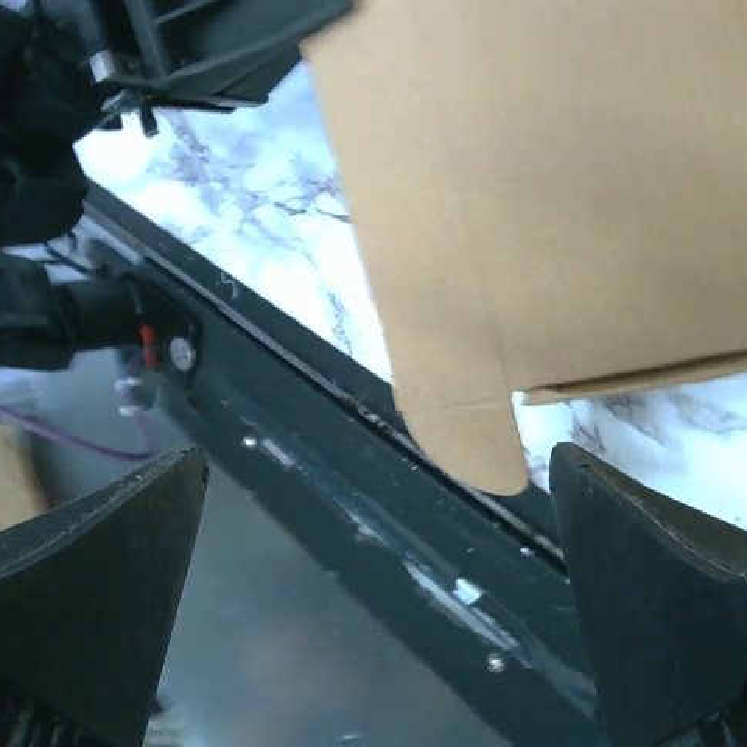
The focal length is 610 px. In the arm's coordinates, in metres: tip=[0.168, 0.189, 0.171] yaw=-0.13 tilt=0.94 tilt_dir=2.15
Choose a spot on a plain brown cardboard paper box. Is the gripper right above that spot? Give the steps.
Plain brown cardboard paper box: at (562, 171)
Spot straight below the gripper: (555, 390)
Gap right in the picture: about 0.000 m
Gap up in the picture: about 0.074 m
Picture right, in the arm's axes = (cos(yaw), sin(yaw)) = (cos(-0.13), sin(-0.13)) = (0.992, -0.130)
Picture up, in the arm's axes = (-sin(yaw), cos(yaw)) = (0.130, 0.992)
Move = gap right * picture right + gap up * picture up = 0.000 * (0.992, -0.130) + 0.074 * (0.130, 0.992) = (0.010, 0.073) m
Goal = tip + move = (0.168, 0.189) + (0.010, 0.073) = (0.178, 0.262) m
Distance to move = sqrt(0.010^2 + 0.073^2) = 0.074 m
Lined up (within 0.02 m)? 0.074 >= 0.02, so no
